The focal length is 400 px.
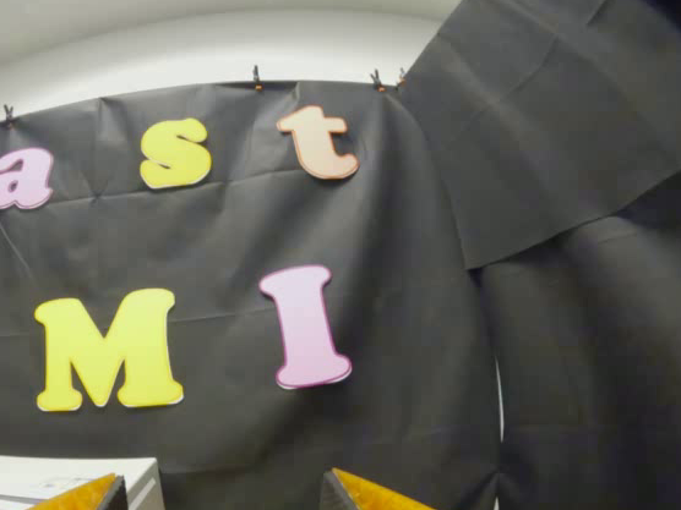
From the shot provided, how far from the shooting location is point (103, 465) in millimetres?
507

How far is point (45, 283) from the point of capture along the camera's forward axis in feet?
2.407

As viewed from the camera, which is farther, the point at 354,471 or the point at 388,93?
the point at 388,93

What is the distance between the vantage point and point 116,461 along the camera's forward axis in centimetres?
53.3

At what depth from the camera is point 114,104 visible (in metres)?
0.990

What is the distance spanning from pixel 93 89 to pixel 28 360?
126.3cm

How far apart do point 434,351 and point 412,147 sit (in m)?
0.647

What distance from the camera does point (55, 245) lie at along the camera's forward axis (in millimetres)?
765

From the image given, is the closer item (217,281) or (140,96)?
(217,281)

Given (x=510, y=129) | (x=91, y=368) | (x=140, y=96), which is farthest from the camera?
(x=140, y=96)

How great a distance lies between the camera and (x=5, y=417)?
566mm

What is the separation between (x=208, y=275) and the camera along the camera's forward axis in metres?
0.840

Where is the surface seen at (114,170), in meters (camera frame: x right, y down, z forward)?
(-0.567, -0.280, 0.895)

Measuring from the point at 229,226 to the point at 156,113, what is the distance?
0.496 metres

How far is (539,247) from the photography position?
30.16 inches

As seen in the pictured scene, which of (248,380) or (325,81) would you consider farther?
(325,81)

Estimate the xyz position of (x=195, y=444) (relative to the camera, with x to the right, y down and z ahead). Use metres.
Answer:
(-0.276, 0.435, 0.666)

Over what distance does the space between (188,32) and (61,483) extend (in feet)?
6.448

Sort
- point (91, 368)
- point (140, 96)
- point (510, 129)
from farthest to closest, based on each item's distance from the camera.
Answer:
1. point (140, 96)
2. point (510, 129)
3. point (91, 368)

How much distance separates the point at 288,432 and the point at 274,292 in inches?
13.40

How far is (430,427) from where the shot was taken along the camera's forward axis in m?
0.789

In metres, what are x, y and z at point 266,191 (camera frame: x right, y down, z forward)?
(-0.173, -0.179, 0.948)

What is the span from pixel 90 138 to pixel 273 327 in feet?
2.624
